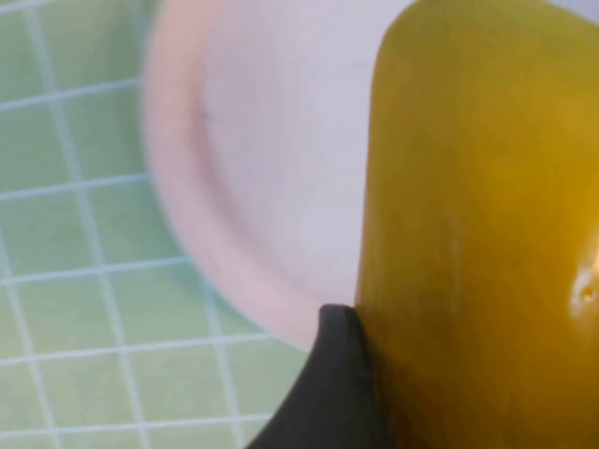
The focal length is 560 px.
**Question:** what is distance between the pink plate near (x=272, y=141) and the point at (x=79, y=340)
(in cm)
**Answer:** 13.8 centimeters.

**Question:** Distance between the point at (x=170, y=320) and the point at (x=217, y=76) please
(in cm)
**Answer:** 11.4 centimeters.

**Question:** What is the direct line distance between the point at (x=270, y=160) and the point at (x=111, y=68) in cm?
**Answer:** 8.1 centimeters.

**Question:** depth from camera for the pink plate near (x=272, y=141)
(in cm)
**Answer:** 24.2 centimeters.

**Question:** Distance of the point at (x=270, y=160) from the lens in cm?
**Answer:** 24.4 centimeters.

